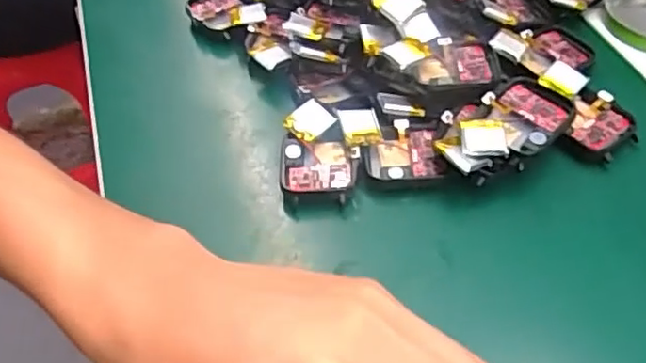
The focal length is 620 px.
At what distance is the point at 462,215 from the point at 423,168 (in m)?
0.030

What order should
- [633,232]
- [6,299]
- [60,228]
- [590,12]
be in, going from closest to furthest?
[60,228] < [633,232] < [590,12] < [6,299]

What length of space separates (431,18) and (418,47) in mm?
33

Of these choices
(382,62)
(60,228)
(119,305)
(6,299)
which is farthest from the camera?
(6,299)

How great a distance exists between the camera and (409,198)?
11.78 inches

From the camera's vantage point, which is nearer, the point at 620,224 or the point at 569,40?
the point at 620,224

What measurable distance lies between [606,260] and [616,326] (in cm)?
3.2

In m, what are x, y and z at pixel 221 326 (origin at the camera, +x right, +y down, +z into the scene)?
(-0.030, 0.043, 0.184)

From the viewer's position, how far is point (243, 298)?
0.628 feet

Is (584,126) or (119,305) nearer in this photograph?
(119,305)

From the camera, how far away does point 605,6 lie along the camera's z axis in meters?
0.400

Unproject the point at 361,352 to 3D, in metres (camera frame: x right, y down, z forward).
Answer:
(0.010, 0.046, 0.168)

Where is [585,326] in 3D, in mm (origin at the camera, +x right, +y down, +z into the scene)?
(127, 70, 302)

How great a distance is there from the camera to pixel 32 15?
31.09 inches

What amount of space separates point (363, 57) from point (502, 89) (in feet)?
0.252

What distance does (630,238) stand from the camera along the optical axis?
0.298 metres

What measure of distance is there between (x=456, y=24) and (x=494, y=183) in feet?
0.319

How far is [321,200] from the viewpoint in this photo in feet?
0.966

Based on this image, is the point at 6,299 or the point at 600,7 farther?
the point at 6,299

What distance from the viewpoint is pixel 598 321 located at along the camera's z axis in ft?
0.984

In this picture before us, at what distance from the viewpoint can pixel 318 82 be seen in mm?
346

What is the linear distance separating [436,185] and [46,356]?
97.6 cm

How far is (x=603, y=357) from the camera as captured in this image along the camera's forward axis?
0.300 m
